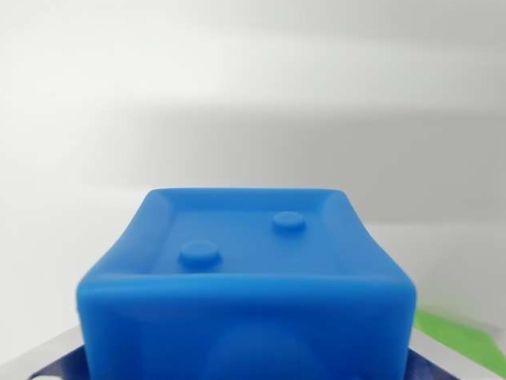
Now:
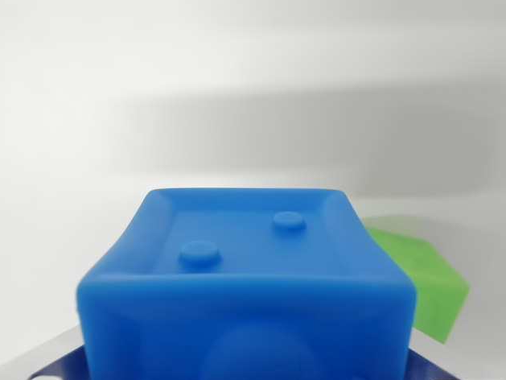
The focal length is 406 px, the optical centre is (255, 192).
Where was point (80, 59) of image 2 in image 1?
[159, 117]
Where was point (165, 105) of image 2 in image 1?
[240, 173]
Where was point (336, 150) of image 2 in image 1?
[411, 238]
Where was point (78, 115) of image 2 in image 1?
[147, 172]
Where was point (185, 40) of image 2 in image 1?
[273, 111]
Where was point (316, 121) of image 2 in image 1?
[395, 207]
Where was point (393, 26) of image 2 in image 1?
[491, 123]
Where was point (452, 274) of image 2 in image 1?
out of view
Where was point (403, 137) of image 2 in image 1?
[481, 232]
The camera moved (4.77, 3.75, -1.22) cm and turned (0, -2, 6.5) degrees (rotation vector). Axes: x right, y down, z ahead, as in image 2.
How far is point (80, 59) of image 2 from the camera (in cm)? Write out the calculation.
Same point in image 1: (159, 117)
Lens distortion: small
With the camera's turn undone = (159, 117) rotated by (0, 2, -6.5) degrees = (166, 128)
Disparity in x = 166 - 80 = 86 px
Pixels from centre = 166 - 255 = -89 px
Depth = (focal length * move right - pixels from centre * move ahead) / disparity = (406 * 4.77 - (-89) * (-1.22)) / 86 = (1936.62 - 108.58) / 86 = 1828.04 / 86 = 21.3 cm
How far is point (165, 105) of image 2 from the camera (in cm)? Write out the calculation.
Same point in image 1: (240, 173)
Lens distortion: small
With the camera's turn undone = (240, 173) rotated by (0, 2, -6.5) degrees = (252, 174)
Disparity in x = 252 - 165 = 87 px
Pixels from centre = 252 - 255 = -3 px
Depth = (focal length * move right - pixels from centre * move ahead) / disparity = (406 * 4.77 - (-3) * (-1.22)) / 87 = (1936.62 - 3.66) / 87 = 1932.96 / 87 = 22.2 cm
